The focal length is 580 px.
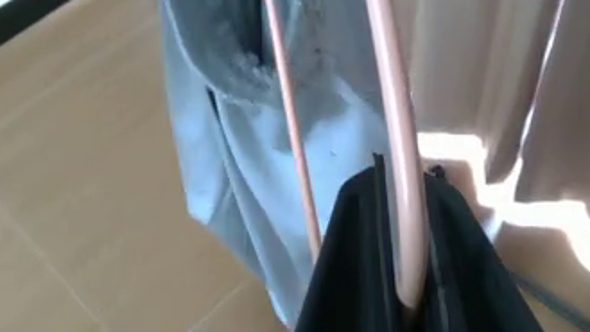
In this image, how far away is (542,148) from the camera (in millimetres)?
1137

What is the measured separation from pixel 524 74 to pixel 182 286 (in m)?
0.836

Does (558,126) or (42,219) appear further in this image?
(42,219)

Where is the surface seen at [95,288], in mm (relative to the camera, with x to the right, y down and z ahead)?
(-446, 278, 1336)

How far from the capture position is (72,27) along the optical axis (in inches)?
70.33

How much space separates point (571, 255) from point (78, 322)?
3.540ft

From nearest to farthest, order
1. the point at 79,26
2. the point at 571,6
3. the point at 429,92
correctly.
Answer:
the point at 571,6 < the point at 429,92 < the point at 79,26

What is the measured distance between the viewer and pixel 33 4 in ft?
6.132

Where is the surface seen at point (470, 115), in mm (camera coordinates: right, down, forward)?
(370, -105, 1198)

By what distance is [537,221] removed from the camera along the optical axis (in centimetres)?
121.5

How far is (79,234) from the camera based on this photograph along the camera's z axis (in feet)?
4.649

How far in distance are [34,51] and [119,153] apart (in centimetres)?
48.7

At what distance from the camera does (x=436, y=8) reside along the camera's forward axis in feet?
3.499

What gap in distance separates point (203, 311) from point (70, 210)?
1.477ft

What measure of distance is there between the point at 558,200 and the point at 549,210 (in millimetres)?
35

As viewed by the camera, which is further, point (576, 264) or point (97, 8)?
point (97, 8)

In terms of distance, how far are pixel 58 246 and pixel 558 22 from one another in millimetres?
1176

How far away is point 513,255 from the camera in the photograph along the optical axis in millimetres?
1180

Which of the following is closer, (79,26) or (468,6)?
(468,6)

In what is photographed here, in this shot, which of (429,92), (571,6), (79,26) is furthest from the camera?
(79,26)

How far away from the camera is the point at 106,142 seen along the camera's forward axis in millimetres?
1553

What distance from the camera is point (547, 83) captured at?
100.7cm

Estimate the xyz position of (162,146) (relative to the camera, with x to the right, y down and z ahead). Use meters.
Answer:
(-0.330, -0.046, 1.511)
